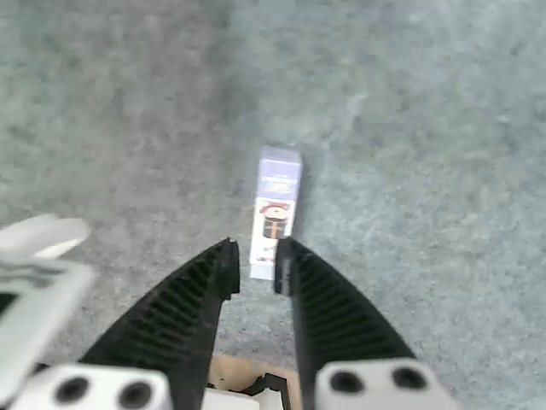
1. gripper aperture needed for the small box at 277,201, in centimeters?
1.7 cm
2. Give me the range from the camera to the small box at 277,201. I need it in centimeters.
16.0 cm
